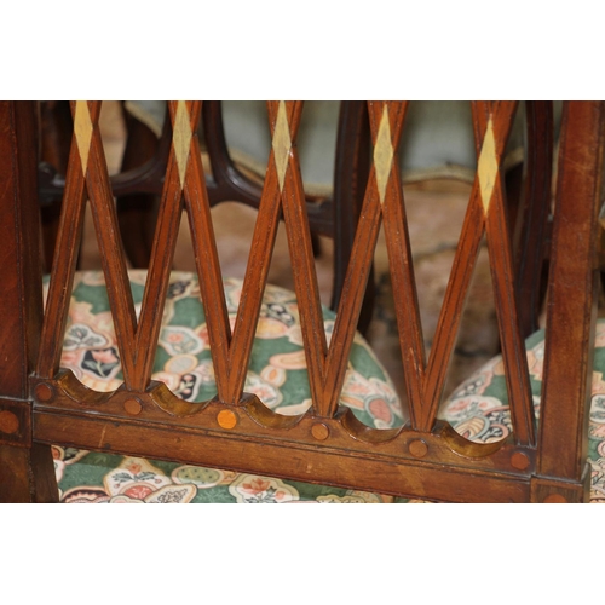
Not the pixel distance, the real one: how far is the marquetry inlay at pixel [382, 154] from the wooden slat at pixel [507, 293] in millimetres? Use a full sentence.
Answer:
The distance separating the marquetry inlay at pixel [382, 154] and the wooden slat at pixel [507, 293] is roughly 137 millimetres.
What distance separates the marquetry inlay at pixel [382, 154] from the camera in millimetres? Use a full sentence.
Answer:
As far as I can tell, the marquetry inlay at pixel [382, 154] is 1063 millimetres from the camera.
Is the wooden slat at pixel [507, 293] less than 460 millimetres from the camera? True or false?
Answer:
False.
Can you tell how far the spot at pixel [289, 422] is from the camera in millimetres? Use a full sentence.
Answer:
From the viewpoint of this photo, the spot at pixel [289, 422] is 1171 millimetres away.
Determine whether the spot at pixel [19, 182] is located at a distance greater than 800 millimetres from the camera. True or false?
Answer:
True.
